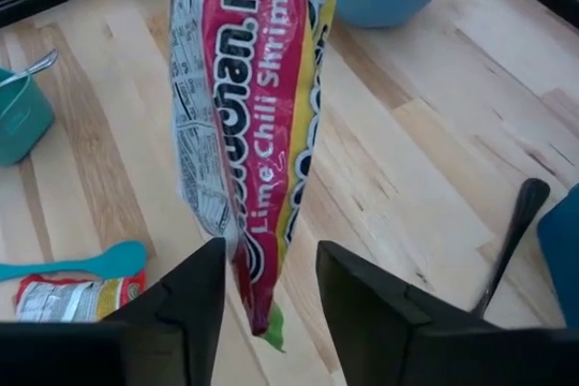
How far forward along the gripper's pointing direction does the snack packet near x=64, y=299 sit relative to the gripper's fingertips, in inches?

about 5.1in

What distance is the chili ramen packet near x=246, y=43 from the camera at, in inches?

about 3.3in

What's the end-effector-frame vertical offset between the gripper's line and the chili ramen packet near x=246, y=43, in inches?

2.4in up

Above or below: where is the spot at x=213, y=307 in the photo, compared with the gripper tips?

below

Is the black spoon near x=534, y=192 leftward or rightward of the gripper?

right

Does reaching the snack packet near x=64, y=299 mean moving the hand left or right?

left

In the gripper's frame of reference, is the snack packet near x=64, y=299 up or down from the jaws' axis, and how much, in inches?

4.6in down

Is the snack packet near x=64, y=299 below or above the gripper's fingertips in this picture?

below

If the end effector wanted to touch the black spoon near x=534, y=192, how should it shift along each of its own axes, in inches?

9.5in right / 1.8in down / 7.2in forward

